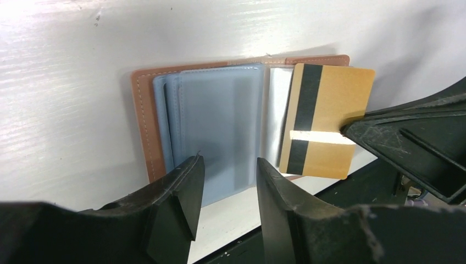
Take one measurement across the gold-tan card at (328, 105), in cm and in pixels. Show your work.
Real size ≈ 8.4 cm
Endpoints: (316, 176), (335, 66)
Apparent size = √((335 − 316)² + (176 − 66)²) = 112 px
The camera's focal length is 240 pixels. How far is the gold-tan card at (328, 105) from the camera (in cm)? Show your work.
Distance from the camera = focal length × real size ÷ apparent size = 240 × 8.4 ÷ 112 = 18.0 cm
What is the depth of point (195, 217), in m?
0.120
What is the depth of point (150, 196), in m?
0.083
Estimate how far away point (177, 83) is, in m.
0.133
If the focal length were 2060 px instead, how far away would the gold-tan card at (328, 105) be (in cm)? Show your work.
Distance from the camera = focal length × real size ÷ apparent size = 2060 × 8.4 ÷ 112 = 154.5 cm
